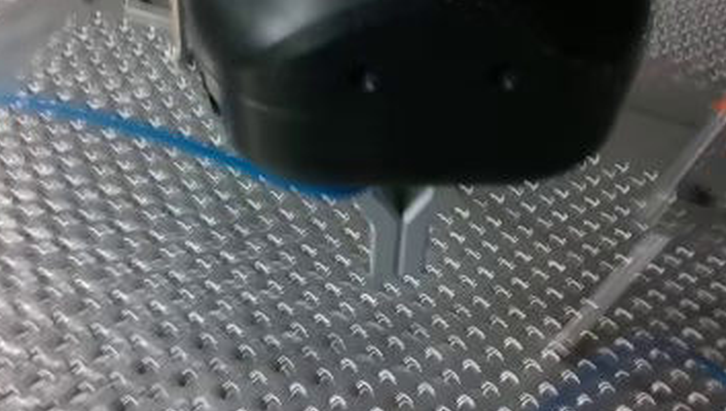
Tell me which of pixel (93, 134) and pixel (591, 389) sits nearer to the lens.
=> pixel (591, 389)
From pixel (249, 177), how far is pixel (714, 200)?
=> 9.6 inches
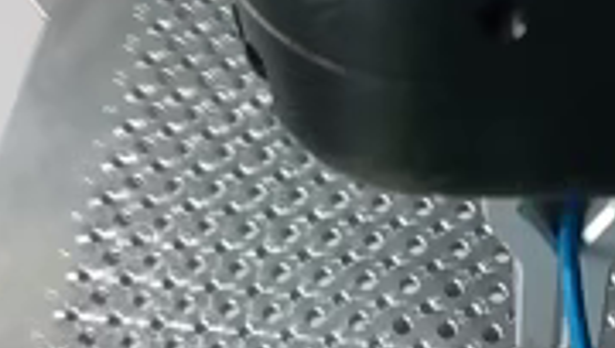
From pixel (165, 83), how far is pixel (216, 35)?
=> 1.4 inches
